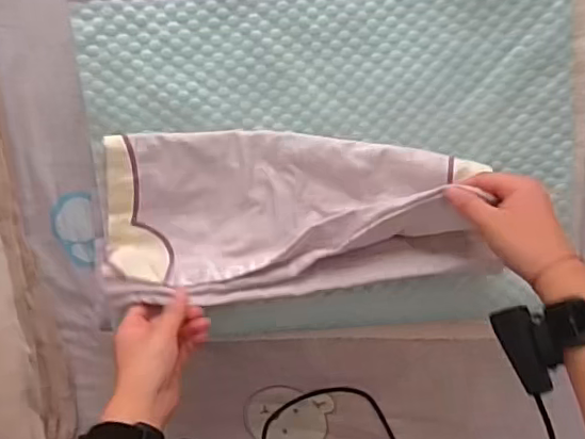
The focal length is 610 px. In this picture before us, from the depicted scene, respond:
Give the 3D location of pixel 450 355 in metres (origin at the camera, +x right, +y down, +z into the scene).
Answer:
(0.193, 0.167, 0.749)

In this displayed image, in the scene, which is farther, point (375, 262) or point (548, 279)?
point (375, 262)

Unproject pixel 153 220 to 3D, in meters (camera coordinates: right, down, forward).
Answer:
(-0.142, 0.001, 0.625)

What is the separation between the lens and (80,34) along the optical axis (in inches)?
23.58

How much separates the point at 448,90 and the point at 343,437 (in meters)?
0.426

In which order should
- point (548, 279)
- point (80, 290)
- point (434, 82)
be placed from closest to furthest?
point (548, 279) → point (434, 82) → point (80, 290)

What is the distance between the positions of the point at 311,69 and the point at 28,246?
374mm

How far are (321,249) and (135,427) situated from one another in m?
0.227

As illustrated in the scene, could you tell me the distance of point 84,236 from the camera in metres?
0.700

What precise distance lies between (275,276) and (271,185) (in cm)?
9.7

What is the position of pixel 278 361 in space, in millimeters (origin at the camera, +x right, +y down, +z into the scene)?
(-17, 171, 734)

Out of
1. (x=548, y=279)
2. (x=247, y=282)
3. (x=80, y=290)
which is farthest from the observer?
(x=80, y=290)

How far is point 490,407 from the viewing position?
745 millimetres

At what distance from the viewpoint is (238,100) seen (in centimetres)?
63.7

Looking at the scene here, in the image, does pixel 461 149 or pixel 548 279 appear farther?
pixel 461 149

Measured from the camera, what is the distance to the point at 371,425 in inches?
29.30

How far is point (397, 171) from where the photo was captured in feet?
2.049

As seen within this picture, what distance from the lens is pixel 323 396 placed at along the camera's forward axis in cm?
74.0

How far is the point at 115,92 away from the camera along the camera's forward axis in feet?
2.015

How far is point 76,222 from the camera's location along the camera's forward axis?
69.8 centimetres

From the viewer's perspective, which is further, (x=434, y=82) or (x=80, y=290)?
(x=80, y=290)

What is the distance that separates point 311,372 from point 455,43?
41.2 centimetres

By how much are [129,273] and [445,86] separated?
0.378m
